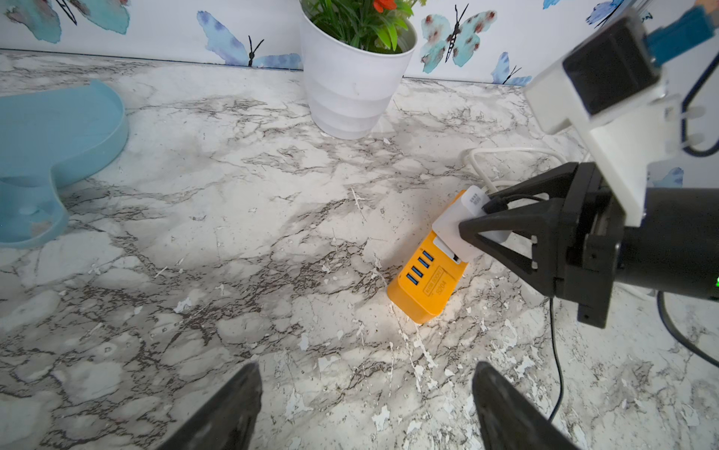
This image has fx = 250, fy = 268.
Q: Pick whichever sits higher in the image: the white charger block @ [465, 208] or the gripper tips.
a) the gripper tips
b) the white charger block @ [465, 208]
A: b
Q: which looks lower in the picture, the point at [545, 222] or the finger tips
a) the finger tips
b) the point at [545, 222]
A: a
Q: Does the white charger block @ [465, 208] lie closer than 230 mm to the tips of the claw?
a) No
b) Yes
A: b
